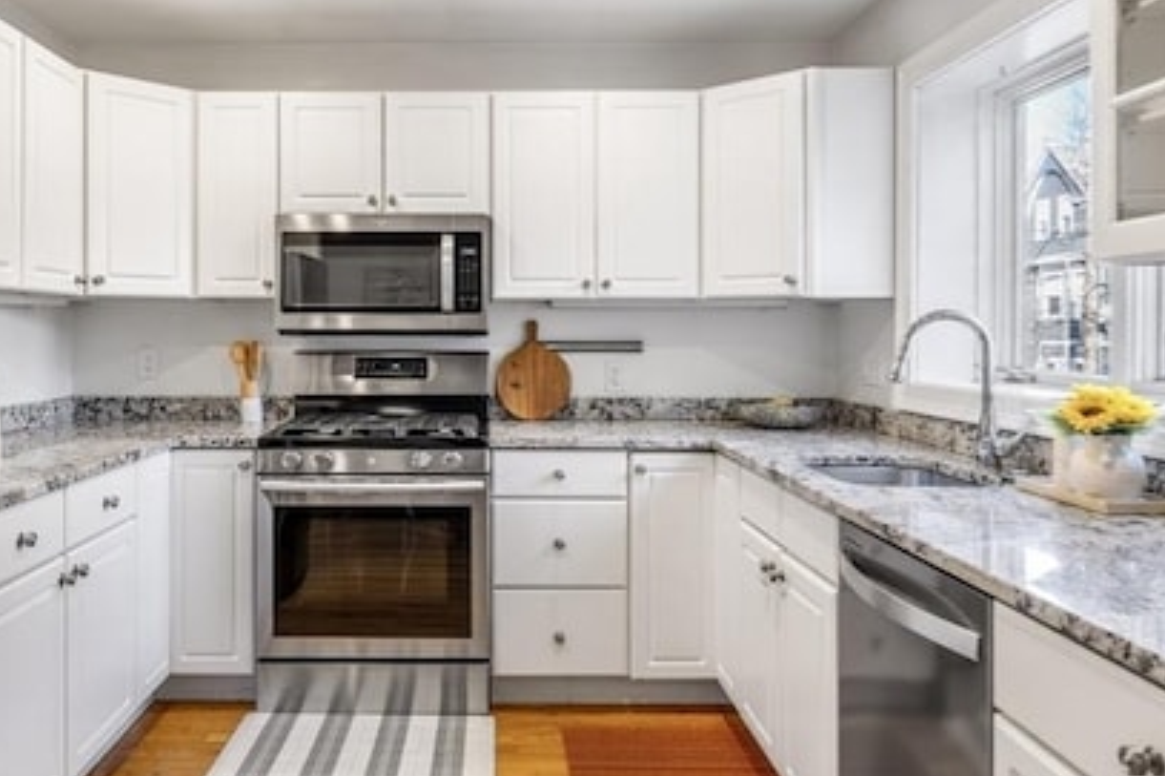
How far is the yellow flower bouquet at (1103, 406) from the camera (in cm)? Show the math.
Edge pixels: (1051, 412), (1157, 412)
Actual span: about 20.7 cm
Span in the image = 1157 - 1051 = 106 px
Focal length: about 880 px
Distance from the camera = focal length * actual span / span in the image = 880 * 20.7 / 106 = 171.8 cm
